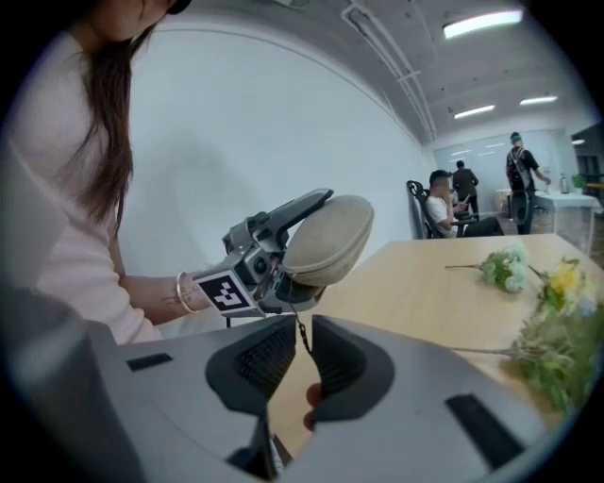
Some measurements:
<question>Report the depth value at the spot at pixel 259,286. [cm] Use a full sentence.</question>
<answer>Relative to the camera, the spot at pixel 259,286 sits at a depth of 14.0cm.</answer>
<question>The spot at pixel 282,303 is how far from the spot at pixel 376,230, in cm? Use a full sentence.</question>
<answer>distance from the spot at pixel 376,230 to the spot at pixel 282,303 is roughly 79.3cm</answer>
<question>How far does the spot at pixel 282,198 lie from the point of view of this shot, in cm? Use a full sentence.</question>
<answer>The image puts the spot at pixel 282,198 at a depth of 44.9cm.</answer>
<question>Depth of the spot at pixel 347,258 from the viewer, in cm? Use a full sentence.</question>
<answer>Along the camera's viewing axis, the spot at pixel 347,258 is 12.3cm out.</answer>
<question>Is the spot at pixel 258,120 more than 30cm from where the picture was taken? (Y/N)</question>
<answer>Y.</answer>
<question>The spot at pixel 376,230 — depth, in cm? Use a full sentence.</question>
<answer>The spot at pixel 376,230 lies at roughly 78.2cm from the camera.</answer>
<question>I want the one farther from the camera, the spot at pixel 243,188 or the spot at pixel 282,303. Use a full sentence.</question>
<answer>Measured from the camera, the farther of the spot at pixel 243,188 and the spot at pixel 282,303 is the spot at pixel 243,188.</answer>
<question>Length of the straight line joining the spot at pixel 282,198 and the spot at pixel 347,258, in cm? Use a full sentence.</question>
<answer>The spot at pixel 347,258 lies at a distance from the spot at pixel 282,198 of about 37.9cm.</answer>
